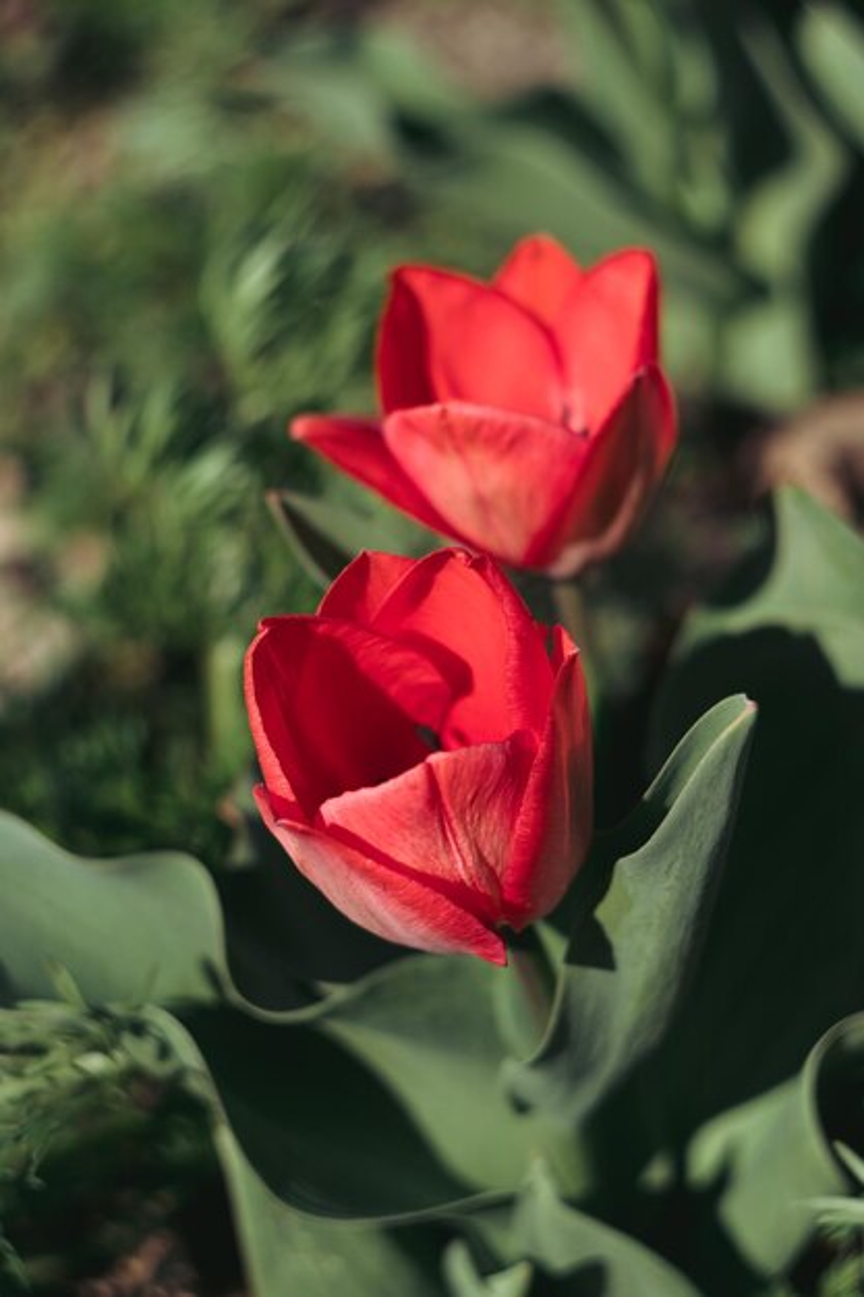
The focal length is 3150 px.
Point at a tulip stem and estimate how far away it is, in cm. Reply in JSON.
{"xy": [529, 989], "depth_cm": 53.7}
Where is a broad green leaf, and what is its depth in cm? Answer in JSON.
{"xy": [639, 923], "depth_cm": 50.4}
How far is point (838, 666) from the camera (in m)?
0.57
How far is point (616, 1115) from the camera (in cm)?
57.7
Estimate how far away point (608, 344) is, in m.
0.55
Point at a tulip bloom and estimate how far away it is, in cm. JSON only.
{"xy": [425, 748], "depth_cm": 51.1}
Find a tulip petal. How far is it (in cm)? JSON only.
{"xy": [554, 798], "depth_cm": 47.1}
